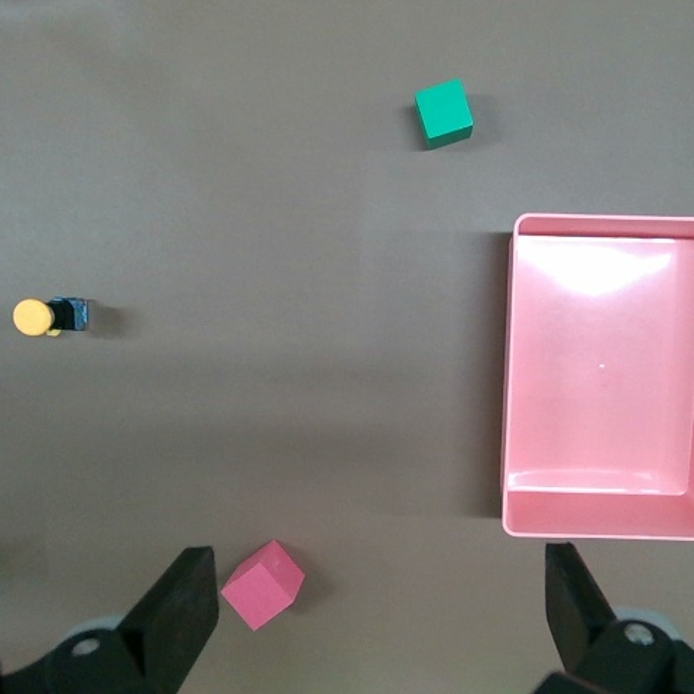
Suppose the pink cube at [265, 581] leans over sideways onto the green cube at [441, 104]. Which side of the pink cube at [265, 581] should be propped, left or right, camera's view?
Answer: Right
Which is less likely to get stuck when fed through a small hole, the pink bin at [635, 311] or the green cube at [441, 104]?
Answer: The green cube
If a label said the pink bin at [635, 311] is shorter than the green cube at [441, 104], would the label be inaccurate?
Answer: Yes
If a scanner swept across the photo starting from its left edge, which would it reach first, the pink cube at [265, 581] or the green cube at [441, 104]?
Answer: The pink cube
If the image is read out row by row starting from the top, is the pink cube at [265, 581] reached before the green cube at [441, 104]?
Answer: No
